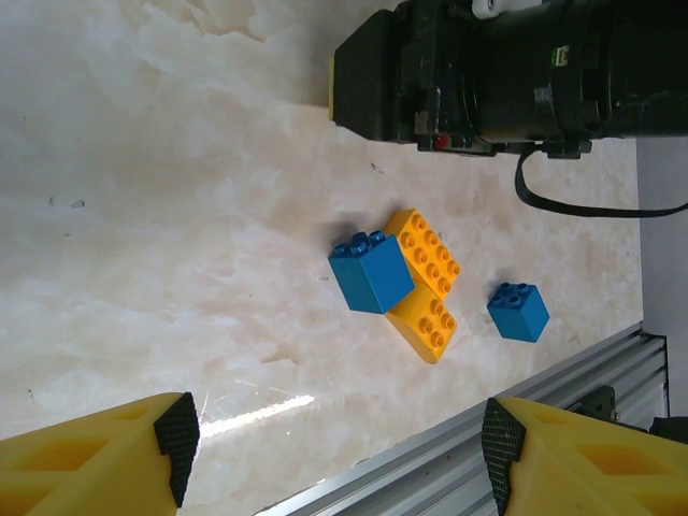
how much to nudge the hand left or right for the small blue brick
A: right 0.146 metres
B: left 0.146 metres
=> A
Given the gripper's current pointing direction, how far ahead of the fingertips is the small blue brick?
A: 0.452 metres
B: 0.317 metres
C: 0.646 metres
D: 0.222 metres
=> D
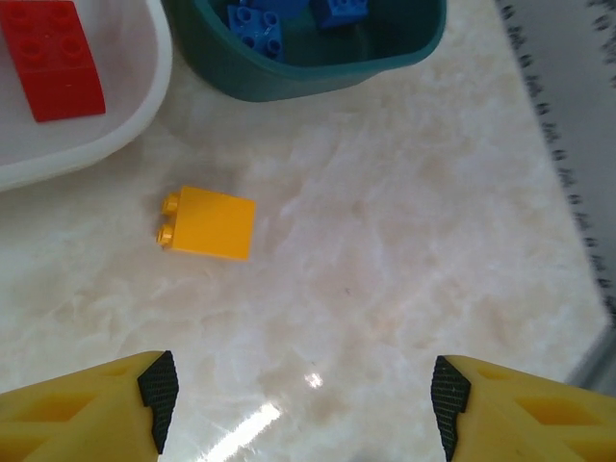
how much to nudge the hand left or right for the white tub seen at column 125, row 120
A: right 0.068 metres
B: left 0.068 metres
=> B
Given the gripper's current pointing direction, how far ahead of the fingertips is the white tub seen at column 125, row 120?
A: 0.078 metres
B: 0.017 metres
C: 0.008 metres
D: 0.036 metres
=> A
